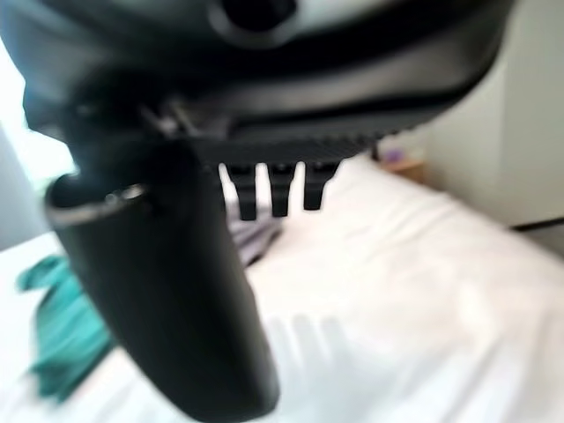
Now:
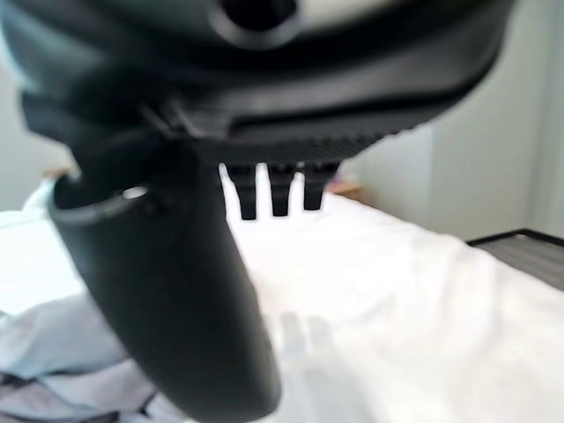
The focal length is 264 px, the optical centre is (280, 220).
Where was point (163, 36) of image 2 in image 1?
on the gripper
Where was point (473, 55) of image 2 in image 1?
on the gripper
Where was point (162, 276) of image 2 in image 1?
on the gripper
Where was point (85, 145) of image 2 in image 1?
on the gripper
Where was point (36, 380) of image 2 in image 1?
hidden
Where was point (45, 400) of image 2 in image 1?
hidden
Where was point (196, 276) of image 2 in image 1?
on the gripper
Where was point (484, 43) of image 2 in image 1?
on the gripper
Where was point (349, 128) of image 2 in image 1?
on the gripper
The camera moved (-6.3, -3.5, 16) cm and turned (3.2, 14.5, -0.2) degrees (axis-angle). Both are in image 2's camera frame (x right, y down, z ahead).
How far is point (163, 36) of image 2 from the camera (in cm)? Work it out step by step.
Match in image 1: it moves with the camera, so can't triangulate
Depth by eye ≈ 4.3 cm
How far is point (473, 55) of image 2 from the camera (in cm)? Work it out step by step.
Match in image 1: it moves with the camera, so can't triangulate
Depth by eye ≈ 4.8 cm
